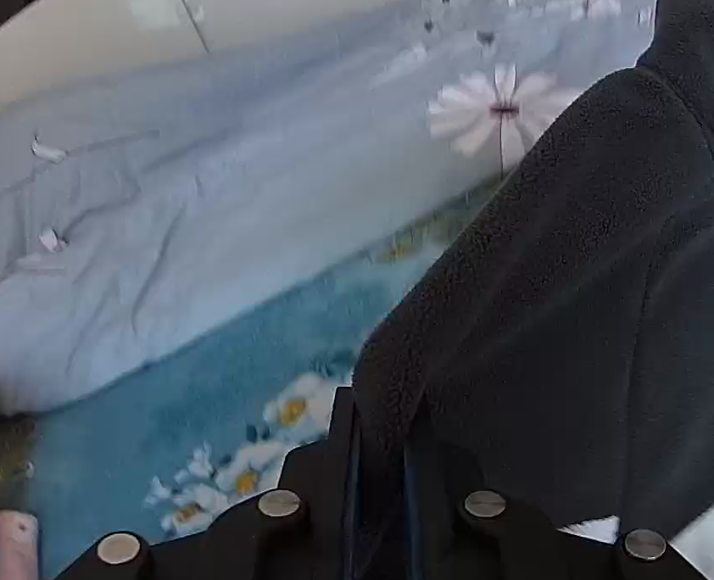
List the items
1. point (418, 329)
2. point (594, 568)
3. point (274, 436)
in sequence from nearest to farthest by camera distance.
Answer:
point (594, 568) → point (418, 329) → point (274, 436)

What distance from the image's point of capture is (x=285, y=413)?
442 millimetres

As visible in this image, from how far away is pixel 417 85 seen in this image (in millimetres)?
735

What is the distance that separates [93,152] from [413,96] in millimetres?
589

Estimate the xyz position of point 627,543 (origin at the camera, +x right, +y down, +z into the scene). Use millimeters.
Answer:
(41, 39, 65)

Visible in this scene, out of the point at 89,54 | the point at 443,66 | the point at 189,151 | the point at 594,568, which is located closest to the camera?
the point at 594,568

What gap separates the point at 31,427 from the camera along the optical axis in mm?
570

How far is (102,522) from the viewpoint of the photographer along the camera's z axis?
419mm

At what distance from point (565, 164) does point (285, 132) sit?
2.286ft

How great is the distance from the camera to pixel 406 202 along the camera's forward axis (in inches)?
22.74

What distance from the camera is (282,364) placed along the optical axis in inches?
19.24

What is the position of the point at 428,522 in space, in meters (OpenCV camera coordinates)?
(0.011, 0.037, 0.076)

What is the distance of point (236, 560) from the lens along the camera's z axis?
0.211 ft

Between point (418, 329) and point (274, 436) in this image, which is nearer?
point (418, 329)

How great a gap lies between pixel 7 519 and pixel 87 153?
673 millimetres

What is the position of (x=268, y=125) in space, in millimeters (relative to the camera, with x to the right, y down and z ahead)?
(-144, -264, 806)

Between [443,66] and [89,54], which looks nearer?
[443,66]

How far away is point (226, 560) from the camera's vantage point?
2.53 inches

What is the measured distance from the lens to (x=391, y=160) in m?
0.611

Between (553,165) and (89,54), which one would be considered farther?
(89,54)

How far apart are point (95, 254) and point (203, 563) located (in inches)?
25.82

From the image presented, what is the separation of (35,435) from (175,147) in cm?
59.1

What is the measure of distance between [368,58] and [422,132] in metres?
0.410
